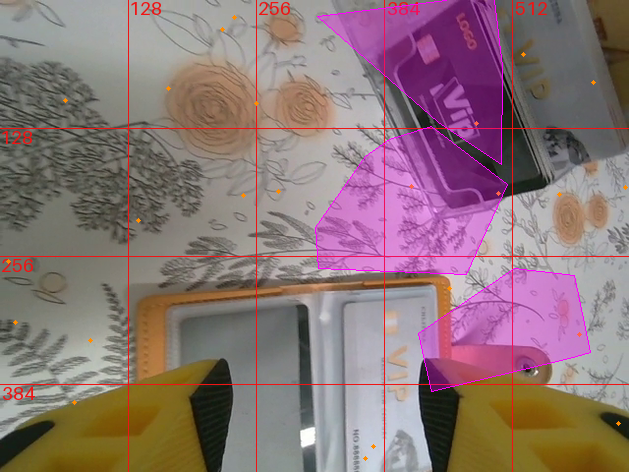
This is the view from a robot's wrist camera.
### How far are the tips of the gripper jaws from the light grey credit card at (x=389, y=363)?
10.1 centimeters

